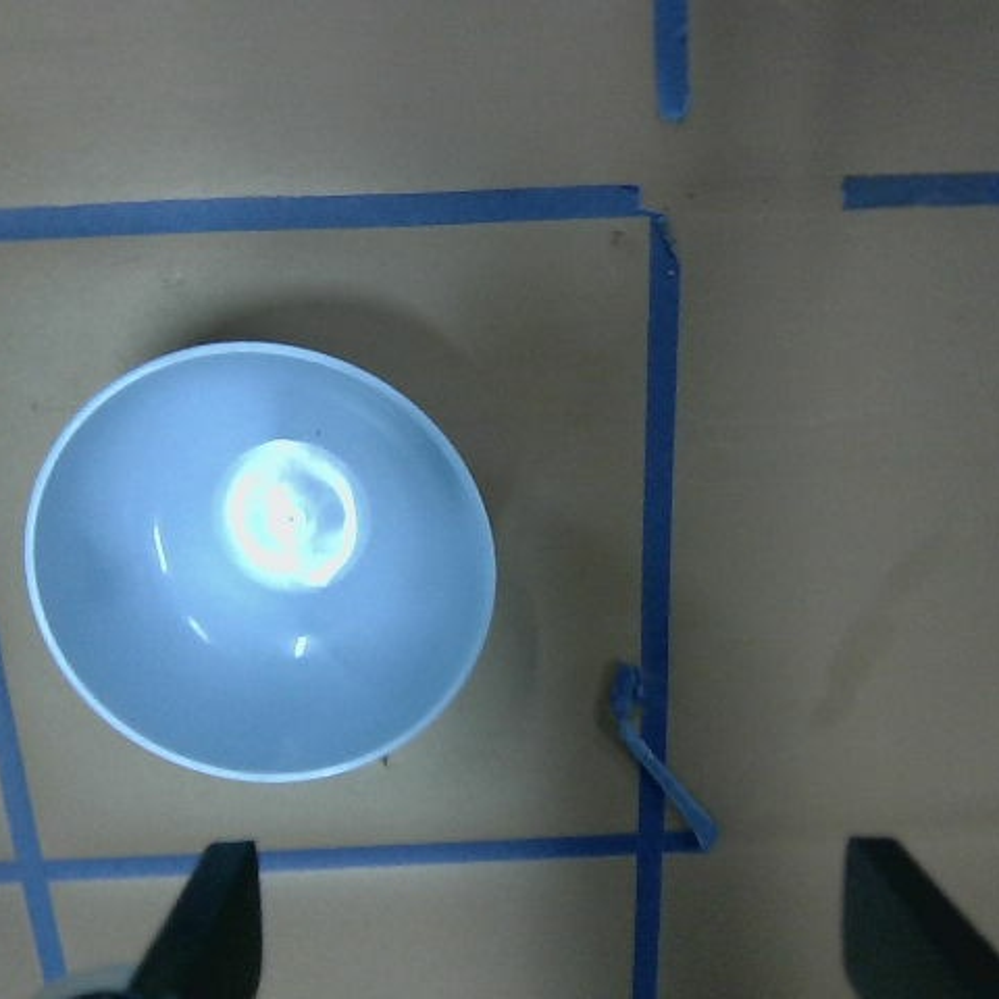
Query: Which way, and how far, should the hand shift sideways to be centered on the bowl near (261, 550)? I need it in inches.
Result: left: 3.5 in
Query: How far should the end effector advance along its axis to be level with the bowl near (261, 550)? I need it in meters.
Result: approx. 0.173 m
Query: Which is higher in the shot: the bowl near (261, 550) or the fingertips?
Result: the bowl near (261, 550)
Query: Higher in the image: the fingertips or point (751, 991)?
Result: the fingertips
